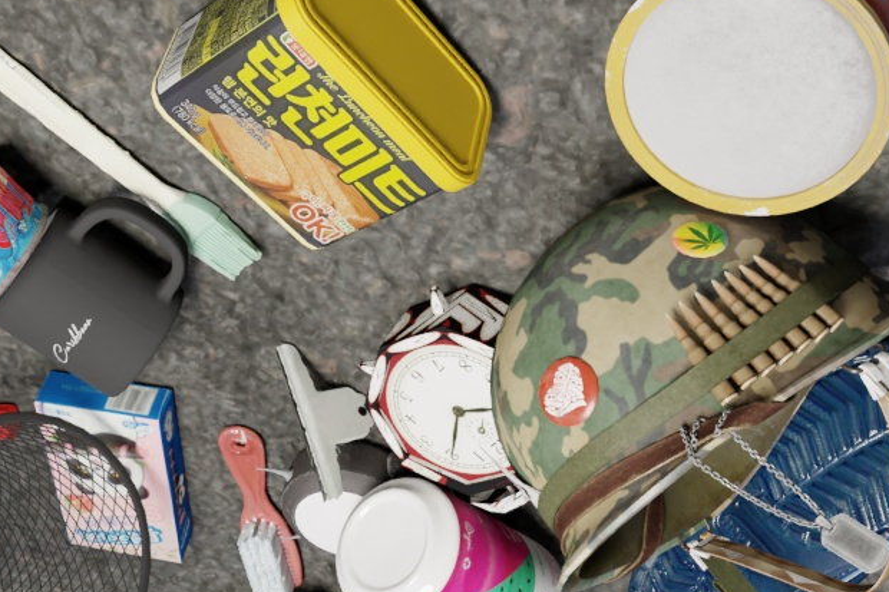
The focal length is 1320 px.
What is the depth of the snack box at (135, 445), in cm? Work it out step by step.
Opposite edges: (48, 372), (187, 547)
Physical span ≈ 15.5 cm
Span in pixels = √((187 − 48)² + (547 − 372)²) = 223 px
Distance from the camera = focal length × physical span ÷ span in pixels = 1320 × 15.5 ÷ 223 = 91.7 cm
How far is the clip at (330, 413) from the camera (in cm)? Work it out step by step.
Opposite edges: (284, 343), (335, 500)
Physical span ≈ 10.3 cm
Span in pixels = √((335 − 284)² + (500 − 343)²) = 165 px
Distance from the camera = focal length × physical span ÷ span in pixels = 1320 × 10.3 ÷ 165 = 82.4 cm
